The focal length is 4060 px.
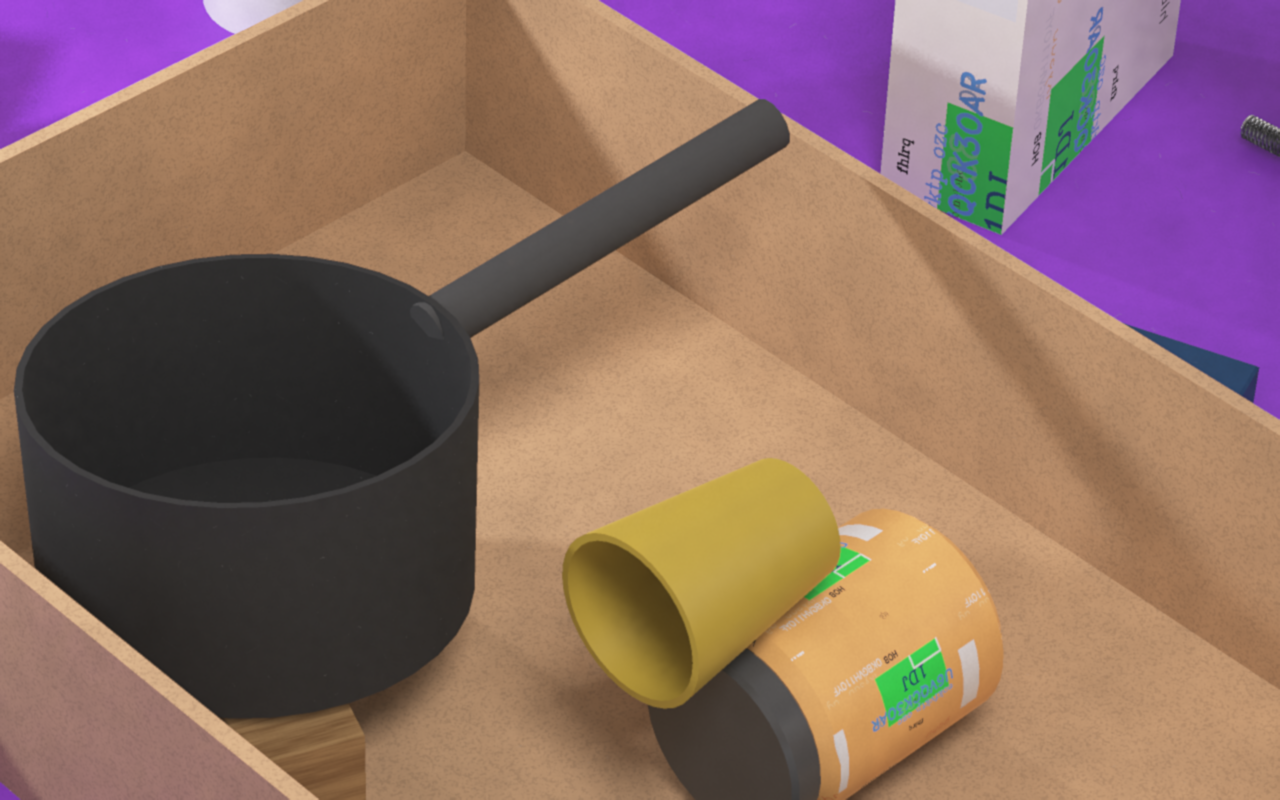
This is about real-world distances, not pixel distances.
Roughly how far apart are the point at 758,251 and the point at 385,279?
212 millimetres

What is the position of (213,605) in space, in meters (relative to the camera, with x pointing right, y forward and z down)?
(-0.151, 1.440, 0.073)

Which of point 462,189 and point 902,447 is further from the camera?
point 462,189

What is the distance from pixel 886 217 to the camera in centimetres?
162.2

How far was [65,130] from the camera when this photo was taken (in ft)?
5.344

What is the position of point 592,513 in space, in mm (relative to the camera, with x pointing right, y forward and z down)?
(-19, 1638, 46)

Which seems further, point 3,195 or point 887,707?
point 3,195

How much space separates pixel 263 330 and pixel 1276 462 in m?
0.391

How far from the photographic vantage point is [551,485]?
1.650 metres

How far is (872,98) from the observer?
6.132ft

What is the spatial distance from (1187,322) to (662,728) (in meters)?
0.371

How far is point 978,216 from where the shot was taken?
70.60 inches

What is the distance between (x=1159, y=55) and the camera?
6.186 feet

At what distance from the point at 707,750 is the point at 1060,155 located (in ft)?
1.449

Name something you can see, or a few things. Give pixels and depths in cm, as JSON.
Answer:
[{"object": "cup", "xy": [710, 572], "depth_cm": 141.0}]

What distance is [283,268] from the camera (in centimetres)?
155.6

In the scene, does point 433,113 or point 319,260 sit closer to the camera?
point 319,260

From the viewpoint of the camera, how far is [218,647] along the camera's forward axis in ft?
4.761
